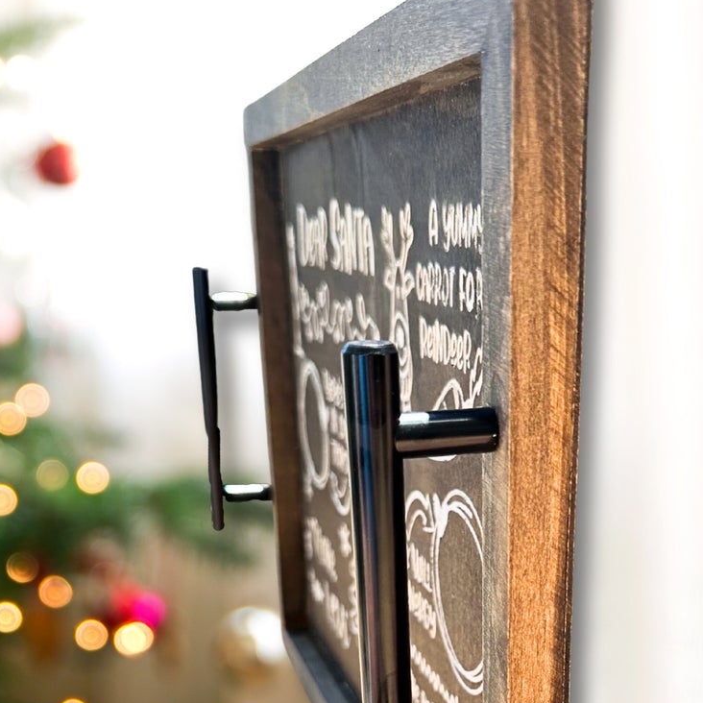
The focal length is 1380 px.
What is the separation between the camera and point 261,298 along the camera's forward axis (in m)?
1.00

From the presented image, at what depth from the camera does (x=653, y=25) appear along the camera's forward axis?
2.38 m

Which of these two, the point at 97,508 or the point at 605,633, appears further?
the point at 605,633

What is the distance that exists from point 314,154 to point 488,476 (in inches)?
16.4

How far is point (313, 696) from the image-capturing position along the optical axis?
2.80 ft

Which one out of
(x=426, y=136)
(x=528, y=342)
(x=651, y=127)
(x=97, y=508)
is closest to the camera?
(x=528, y=342)

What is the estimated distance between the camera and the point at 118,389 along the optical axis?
2495 mm

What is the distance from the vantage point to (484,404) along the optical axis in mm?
450

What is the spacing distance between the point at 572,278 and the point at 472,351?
0.10 metres

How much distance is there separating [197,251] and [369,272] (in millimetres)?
1821

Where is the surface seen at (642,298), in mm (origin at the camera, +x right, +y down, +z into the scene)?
(500, -91, 2373)

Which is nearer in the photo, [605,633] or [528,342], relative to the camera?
[528,342]

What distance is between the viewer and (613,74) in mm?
2362

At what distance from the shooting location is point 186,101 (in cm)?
247

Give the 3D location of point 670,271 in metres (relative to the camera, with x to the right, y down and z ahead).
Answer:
(0.55, -0.14, 2.36)

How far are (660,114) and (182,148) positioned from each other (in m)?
0.82

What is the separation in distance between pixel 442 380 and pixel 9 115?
2071 mm

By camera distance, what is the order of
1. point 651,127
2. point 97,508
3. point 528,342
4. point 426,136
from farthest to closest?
point 651,127 → point 97,508 → point 426,136 → point 528,342

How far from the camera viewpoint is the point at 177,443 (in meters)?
2.49

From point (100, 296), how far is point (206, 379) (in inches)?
64.9

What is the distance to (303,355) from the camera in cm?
94

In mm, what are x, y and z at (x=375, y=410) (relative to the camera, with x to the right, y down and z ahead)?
(8, 19, 437)

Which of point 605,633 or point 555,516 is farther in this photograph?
point 605,633
